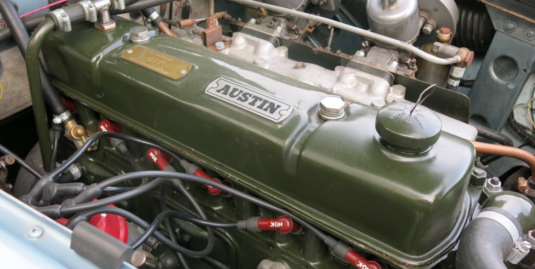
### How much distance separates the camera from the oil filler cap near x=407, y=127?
692 millimeters

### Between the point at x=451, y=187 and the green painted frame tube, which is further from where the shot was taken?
The green painted frame tube

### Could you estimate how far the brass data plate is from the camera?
845 millimeters

